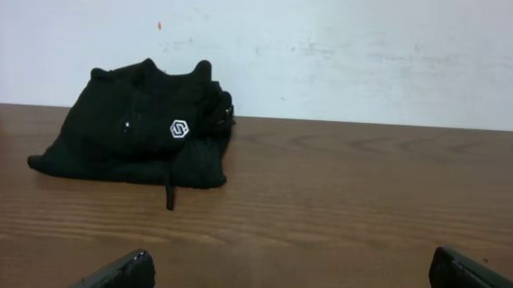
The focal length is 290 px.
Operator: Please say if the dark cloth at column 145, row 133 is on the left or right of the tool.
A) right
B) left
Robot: B
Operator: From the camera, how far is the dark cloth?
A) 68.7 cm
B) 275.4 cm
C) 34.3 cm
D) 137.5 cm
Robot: C
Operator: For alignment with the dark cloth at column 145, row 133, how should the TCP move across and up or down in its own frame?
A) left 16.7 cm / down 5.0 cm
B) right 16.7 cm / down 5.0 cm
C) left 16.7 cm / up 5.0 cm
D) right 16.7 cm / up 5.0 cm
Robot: A
